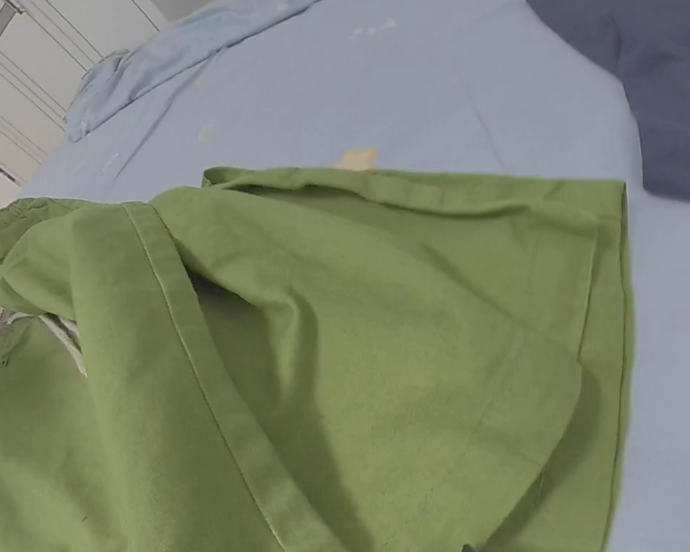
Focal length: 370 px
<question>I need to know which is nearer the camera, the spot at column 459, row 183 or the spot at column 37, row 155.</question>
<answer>The closer one is the spot at column 459, row 183.</answer>
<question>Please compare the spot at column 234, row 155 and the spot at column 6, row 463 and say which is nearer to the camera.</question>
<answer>The spot at column 6, row 463 is closest.</answer>
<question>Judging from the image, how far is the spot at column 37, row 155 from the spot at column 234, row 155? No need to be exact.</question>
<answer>Best guess: 2.09 meters.</answer>
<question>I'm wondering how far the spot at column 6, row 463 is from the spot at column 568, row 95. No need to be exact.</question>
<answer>Just about 0.43 meters.</answer>
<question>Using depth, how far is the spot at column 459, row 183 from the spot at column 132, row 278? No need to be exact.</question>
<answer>Straight line: 0.15 meters.</answer>
